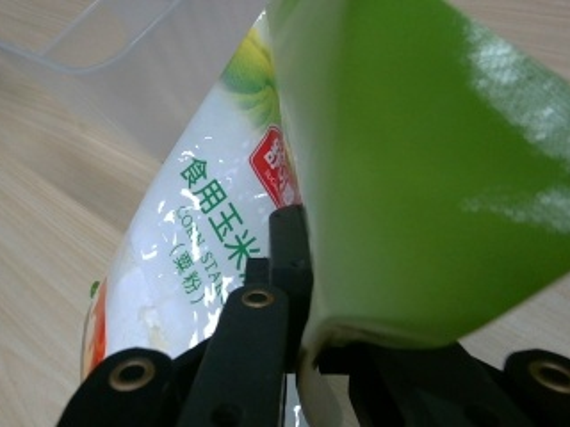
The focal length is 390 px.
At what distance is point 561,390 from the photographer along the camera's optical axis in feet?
0.188

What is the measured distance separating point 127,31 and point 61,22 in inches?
5.38

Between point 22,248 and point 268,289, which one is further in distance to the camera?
point 22,248

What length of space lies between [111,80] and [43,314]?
14.4 centimetres

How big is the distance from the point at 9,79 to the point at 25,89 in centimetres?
3.4

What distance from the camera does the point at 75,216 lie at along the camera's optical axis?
0.255 m

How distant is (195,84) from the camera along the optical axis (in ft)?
0.742

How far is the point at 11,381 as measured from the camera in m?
0.205

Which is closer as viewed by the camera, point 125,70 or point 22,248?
point 125,70

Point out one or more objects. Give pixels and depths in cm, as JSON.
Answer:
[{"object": "box", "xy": [148, 61], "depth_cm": 18.9}]

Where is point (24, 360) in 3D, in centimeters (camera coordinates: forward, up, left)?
(21.0, -8.4, 14.8)

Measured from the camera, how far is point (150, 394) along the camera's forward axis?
0.054m

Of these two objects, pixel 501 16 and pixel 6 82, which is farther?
pixel 6 82

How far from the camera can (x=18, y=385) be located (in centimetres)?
20.4

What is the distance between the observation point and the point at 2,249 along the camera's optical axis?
0.253 metres

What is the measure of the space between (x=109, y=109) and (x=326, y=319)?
18.8 centimetres

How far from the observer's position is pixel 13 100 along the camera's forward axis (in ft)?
1.111

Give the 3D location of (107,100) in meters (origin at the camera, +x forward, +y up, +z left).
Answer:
(0.198, 0.059, 0.093)
